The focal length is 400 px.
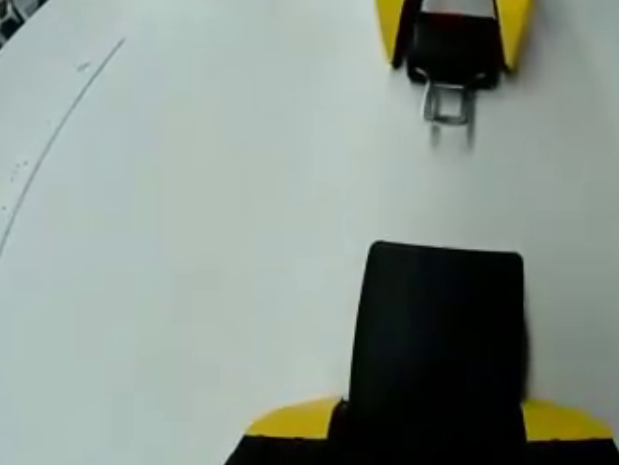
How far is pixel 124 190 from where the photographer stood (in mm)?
217

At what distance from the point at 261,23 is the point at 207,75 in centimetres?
6.6

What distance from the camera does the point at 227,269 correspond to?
0.561ft

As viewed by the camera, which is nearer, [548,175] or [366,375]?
[366,375]

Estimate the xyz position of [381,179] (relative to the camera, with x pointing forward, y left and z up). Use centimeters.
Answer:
(17.4, -3.2, 2.4)

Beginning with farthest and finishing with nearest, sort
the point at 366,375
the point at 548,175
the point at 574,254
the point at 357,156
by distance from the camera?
the point at 357,156, the point at 548,175, the point at 574,254, the point at 366,375

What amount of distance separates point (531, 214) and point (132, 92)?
283 millimetres

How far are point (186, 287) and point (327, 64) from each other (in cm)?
15.1

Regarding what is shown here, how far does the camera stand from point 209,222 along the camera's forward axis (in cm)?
18.7

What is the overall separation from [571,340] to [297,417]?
99 millimetres

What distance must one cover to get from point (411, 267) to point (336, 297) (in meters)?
0.04

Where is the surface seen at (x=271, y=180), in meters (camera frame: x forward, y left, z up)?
(0.190, 0.019, 0.024)

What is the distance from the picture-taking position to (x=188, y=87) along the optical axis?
0.25m

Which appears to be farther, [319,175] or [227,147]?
[227,147]

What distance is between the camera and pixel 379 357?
106 millimetres

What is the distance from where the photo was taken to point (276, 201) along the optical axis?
182 mm

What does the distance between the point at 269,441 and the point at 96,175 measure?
21.3 cm

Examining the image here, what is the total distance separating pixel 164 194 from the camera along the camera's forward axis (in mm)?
205

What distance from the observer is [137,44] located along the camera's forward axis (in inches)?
12.71

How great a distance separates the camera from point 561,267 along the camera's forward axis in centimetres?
13.1

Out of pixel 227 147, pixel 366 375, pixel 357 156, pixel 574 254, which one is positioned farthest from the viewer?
pixel 227 147

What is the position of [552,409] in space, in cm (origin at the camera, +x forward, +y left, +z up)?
(8.2, -6.0, -4.9)

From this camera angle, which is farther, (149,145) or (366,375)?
(149,145)
